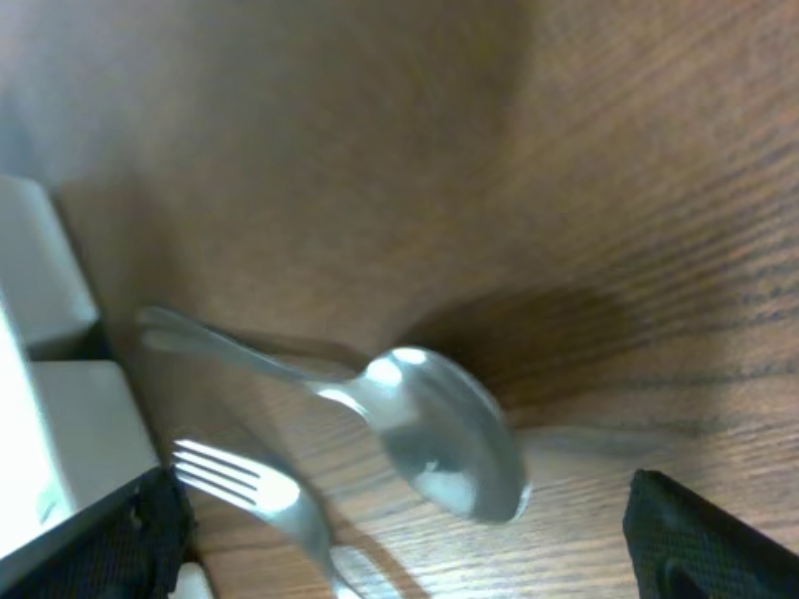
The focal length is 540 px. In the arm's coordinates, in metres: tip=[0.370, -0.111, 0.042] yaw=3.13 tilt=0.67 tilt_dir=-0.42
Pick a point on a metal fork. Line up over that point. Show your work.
Metal fork: at (232, 476)
Going straight down, the gripper lands at: (522, 409)
Offset right in the picture ≈ -0.115 m
Offset up in the picture ≈ -0.053 m
Picture right, in the arm's axes = (cos(yaw), sin(yaw)) = (cos(3.13), sin(3.13)) = (-1.000, 0.012)
Picture up, in the arm's axes = (-sin(yaw), cos(yaw)) = (-0.012, -1.000)
Move = offset right × picture right + offset up × picture up = -0.115 × (-1.000, 0.012) + (-0.053) × (-0.012, -1.000) = (0.116, 0.052) m
Target = tip + move = (0.370, -0.111) + (0.116, 0.052) = (0.486, -0.059) m
Length of the move = √(0.116² + 0.052²) = 0.127 m
Already lined up (within 0.02 m)? 0.127 ≥ 0.02, so no
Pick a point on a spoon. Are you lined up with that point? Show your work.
Spoon: at (428, 408)
Going straight down, the gripper lands at: (522, 409)
Offset right in the picture ≈ -0.019 m
Offset up in the picture ≈ 0.000 m
Picture right, in the arm's axes = (cos(yaw), sin(yaw)) = (cos(3.13), sin(3.13)) = (-1.000, 0.012)
Picture up, in the arm's axes = (-sin(yaw), cos(yaw)) = (-0.012, -1.000)
Move = offset right × picture right + offset up × picture up = -0.019 × (-1.000, 0.012) + 0.000 × (-0.012, -1.000) = (0.019, 0.000) m
Target = tip + move = (0.370, -0.111) + (0.019, 0.000) = (0.389, -0.111) m
Length of the move = √(0.019² + 0.000²) = 0.019 m
Lined up (within 0.02 m)? 0.019 < 0.02, so yes
